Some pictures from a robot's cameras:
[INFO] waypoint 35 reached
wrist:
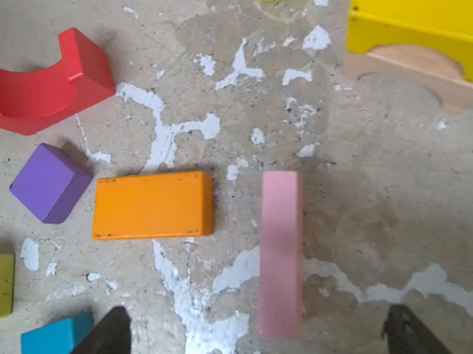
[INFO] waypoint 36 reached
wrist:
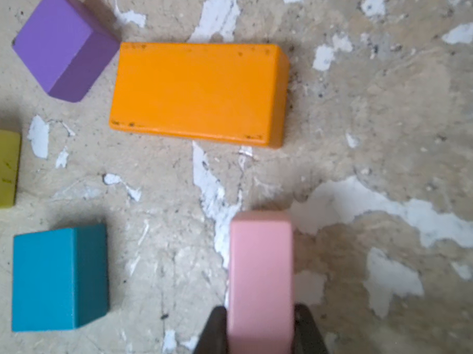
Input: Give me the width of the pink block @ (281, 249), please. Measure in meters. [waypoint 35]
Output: 0.017
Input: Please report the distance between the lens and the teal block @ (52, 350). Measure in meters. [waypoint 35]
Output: 0.164
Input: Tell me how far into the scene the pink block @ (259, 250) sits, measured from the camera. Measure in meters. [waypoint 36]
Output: 0.083
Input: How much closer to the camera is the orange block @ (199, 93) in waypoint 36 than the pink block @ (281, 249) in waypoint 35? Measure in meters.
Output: 0.031
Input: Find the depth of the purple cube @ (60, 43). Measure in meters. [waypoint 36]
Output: 0.131
